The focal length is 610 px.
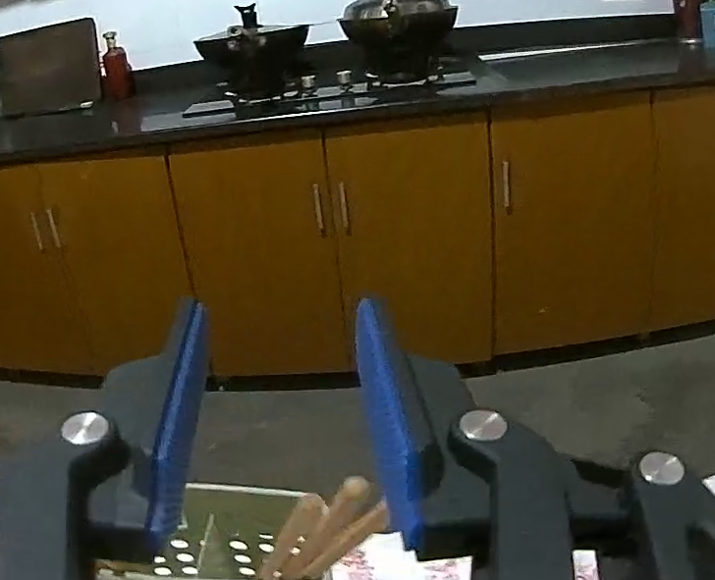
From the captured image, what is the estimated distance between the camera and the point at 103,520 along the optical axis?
0.071m

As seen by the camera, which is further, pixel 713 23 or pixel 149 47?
pixel 149 47

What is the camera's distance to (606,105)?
1.285 metres

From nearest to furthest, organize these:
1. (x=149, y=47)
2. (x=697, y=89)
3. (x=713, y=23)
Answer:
(x=697, y=89) < (x=713, y=23) < (x=149, y=47)

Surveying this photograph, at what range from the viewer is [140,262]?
4.913 feet

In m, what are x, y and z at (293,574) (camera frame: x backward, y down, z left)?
(-0.252, 0.131, 0.025)

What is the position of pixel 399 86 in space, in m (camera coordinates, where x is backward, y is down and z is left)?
(-1.422, -0.493, -0.109)

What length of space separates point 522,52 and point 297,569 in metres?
1.808

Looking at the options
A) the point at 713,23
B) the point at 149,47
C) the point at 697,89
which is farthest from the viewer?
the point at 149,47

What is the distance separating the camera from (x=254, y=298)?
1.535 m

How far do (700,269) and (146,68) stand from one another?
1817 millimetres

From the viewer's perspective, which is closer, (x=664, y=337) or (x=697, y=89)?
(x=697, y=89)

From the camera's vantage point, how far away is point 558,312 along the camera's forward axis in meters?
1.540

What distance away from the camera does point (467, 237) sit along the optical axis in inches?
56.78

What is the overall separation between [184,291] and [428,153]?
715 millimetres

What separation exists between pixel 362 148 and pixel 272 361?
636mm

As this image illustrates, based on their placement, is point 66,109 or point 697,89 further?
point 66,109

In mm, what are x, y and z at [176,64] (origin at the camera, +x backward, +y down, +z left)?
(-1802, -727, 587)

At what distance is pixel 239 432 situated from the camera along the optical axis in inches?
60.24

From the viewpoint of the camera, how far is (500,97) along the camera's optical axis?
1287mm

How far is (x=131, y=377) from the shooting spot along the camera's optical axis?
0.322 ft

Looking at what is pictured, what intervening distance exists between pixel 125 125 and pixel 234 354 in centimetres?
68.2

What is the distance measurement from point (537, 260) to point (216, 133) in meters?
0.842
